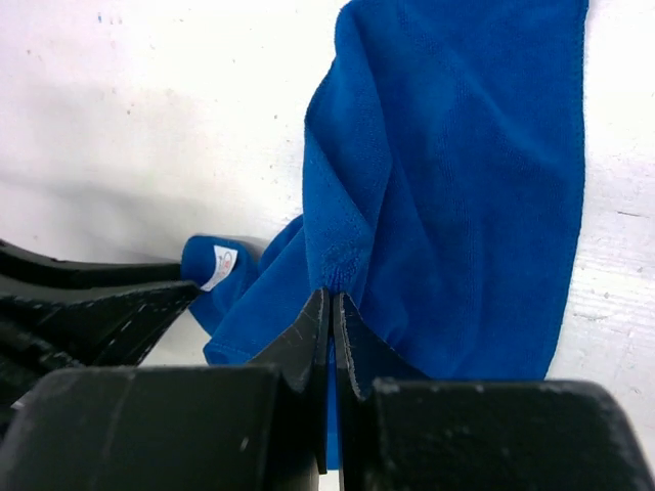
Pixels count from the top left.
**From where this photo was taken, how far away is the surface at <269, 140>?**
25.3 cm

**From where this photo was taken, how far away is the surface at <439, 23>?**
19.9 cm

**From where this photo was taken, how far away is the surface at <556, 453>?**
3.0 cm

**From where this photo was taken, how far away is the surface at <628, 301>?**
20.7 cm

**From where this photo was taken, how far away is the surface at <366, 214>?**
18.8 cm

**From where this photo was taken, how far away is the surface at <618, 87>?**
18.5 cm

